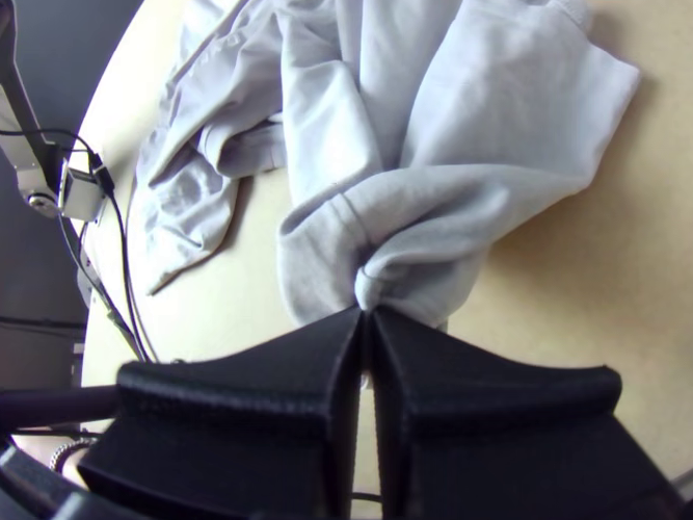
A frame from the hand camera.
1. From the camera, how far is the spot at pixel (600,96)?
The depth is 13.4 cm.
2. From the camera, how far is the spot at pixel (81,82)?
The depth is 115.6 cm.
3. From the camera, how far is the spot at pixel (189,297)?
The depth is 29.5 cm.
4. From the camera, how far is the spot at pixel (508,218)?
The depth is 12.0 cm.
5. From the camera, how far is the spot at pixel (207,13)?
The depth is 33.0 cm.
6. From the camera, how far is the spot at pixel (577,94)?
The depth is 13.9 cm.
